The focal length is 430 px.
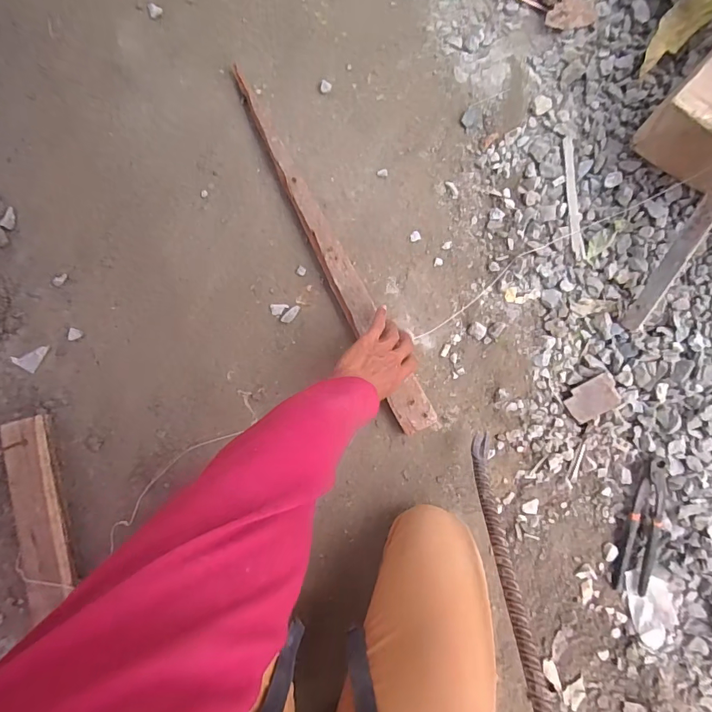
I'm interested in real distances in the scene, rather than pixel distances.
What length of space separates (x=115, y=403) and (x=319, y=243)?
401 mm

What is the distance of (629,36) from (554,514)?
76.2cm

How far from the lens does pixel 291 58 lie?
687 mm

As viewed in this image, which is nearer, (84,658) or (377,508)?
(84,658)

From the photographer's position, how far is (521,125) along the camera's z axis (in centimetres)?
69.0

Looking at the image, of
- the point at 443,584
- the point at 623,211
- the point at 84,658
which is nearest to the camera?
the point at 84,658

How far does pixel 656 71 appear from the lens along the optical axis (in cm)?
66.3

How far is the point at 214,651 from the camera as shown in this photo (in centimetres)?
17.1

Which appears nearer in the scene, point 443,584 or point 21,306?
point 443,584

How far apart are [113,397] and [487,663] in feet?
2.06

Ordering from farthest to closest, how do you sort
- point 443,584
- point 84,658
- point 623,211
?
point 623,211 > point 443,584 > point 84,658

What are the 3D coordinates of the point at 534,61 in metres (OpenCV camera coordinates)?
(0.285, -0.470, 0.692)

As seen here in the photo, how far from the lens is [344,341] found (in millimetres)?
689

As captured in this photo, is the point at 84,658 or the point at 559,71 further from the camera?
the point at 559,71

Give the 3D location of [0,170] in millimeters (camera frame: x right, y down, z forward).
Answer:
(-550, -286, 672)

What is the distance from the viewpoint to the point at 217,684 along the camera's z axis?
0.543 feet

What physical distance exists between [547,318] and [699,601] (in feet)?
1.65

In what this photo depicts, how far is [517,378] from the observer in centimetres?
69.9

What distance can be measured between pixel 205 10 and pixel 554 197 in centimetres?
61.9

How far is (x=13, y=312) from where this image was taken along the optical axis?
67.0 centimetres

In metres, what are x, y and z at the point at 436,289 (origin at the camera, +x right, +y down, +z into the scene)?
(0.128, -0.105, 0.688)

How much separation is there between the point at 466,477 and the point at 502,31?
71.8cm

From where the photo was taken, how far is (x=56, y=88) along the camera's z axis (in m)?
0.67
